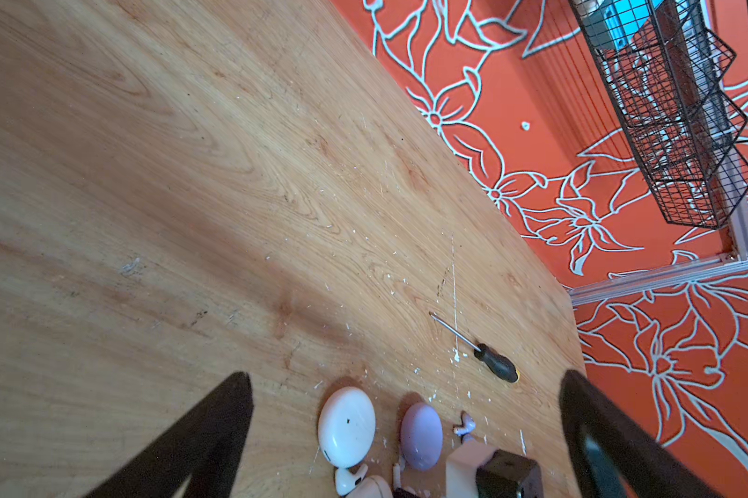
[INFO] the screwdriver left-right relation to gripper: right
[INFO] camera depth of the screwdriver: 17 inches
